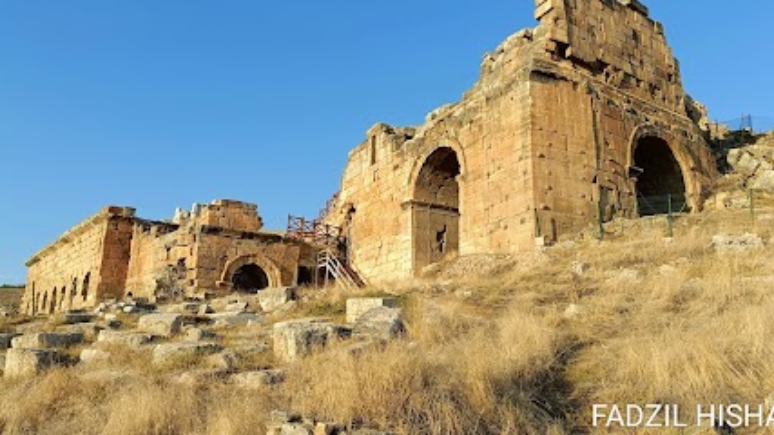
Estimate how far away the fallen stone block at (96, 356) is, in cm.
673.0
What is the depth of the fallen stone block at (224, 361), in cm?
607.0
